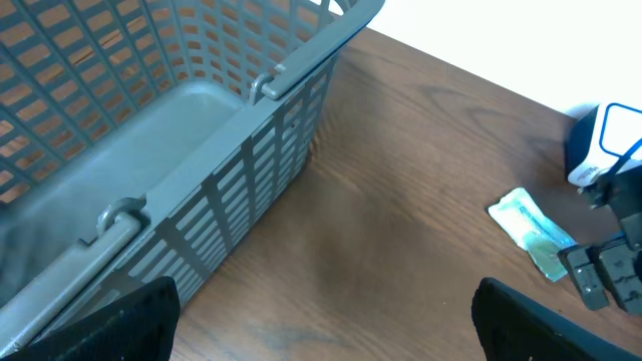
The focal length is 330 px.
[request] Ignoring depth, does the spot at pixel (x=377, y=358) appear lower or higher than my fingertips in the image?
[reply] Lower
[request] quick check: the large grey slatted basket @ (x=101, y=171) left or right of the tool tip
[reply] Left
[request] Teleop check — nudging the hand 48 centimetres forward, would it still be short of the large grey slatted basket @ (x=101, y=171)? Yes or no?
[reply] No
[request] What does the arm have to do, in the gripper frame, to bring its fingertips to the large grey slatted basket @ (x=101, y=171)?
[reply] Left by 29.0 centimetres, then down by 10.2 centimetres, then forward by 31.1 centimetres
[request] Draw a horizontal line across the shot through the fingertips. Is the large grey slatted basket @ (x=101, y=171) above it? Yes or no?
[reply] Yes
